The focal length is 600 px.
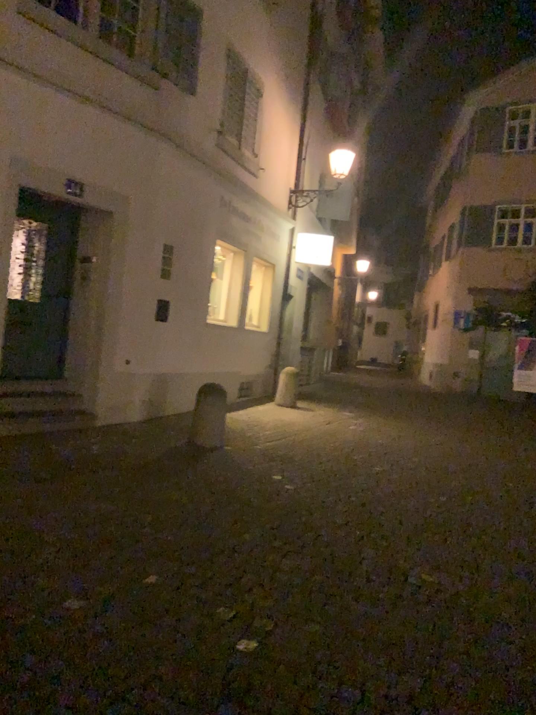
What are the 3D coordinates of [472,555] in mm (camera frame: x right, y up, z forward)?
(1476, -1485, 4309)

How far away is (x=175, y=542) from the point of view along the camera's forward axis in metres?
3.81

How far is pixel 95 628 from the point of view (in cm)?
271

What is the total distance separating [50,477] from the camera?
15.3 ft

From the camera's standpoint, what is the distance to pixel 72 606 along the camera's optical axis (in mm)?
2854

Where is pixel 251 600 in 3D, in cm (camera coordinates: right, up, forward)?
(-8, -134, 319)

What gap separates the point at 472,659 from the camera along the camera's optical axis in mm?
2922

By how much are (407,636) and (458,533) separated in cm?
187

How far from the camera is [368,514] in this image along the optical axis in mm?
4938

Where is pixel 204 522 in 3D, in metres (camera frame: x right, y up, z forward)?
(-0.45, -1.22, 4.22)

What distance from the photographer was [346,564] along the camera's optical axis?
3.88 metres

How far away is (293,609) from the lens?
3.17 m

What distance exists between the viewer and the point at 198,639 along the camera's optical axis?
2.75 metres

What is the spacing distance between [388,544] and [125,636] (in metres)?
2.24
